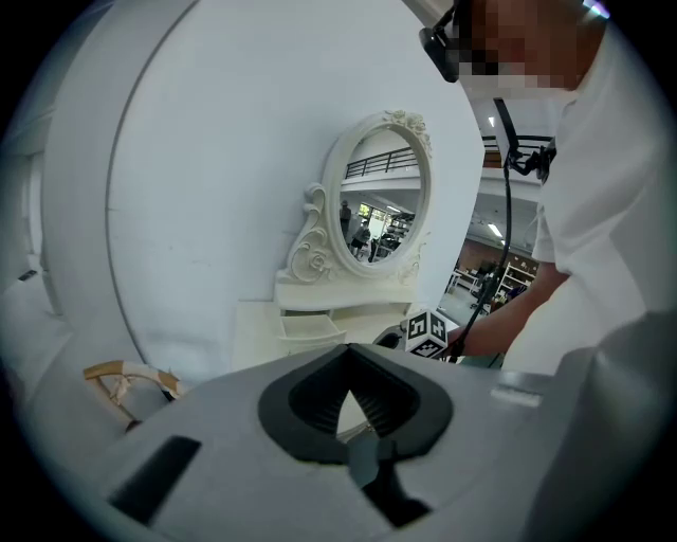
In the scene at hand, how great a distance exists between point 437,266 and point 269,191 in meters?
1.060

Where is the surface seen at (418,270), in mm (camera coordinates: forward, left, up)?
(838, -426, -1)

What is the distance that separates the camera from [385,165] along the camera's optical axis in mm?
594

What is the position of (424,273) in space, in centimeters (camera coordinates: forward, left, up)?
(93.5, -52.0, -2.1)

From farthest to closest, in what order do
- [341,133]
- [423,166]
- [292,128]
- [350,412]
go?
[423,166] > [341,133] > [292,128] > [350,412]

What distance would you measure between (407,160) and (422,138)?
121 millimetres

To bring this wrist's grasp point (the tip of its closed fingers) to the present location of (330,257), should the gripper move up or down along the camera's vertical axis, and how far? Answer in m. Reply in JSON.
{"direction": "up", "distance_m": 0.097}

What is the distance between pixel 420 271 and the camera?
902mm

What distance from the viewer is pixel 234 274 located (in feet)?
1.564

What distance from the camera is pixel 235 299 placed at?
1.649 ft

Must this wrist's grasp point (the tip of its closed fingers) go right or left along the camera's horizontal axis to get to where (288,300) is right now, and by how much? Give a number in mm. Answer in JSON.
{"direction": "left", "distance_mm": 165}

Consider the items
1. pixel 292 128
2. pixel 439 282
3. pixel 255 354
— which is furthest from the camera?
pixel 439 282

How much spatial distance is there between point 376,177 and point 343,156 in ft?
0.690

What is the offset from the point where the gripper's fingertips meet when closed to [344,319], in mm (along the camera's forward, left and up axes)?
(487, -2, -135)

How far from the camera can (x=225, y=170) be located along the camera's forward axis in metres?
0.360

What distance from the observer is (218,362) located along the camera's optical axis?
0.547 m

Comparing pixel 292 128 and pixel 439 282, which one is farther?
pixel 439 282

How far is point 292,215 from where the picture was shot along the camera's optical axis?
494mm

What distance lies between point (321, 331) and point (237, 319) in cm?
26.0

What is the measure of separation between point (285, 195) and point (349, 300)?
41.1 cm

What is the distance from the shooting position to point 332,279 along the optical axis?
1.946 feet

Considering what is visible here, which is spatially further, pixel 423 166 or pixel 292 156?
pixel 423 166

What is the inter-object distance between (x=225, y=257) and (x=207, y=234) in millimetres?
93

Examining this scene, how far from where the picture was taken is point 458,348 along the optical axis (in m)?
0.284

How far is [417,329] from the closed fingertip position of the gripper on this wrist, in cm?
24.9

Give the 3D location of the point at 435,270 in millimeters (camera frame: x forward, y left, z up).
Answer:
(998, -638, -2)

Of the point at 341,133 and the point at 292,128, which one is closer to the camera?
the point at 292,128
